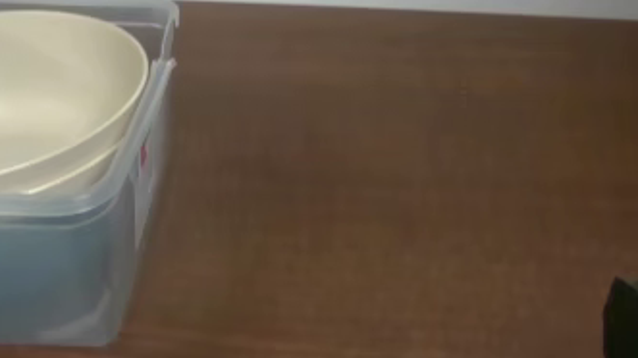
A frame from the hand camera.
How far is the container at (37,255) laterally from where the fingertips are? 9.0 cm to the left
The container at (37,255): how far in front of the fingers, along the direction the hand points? 11.9 cm
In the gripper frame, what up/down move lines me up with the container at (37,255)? 8.6 cm down
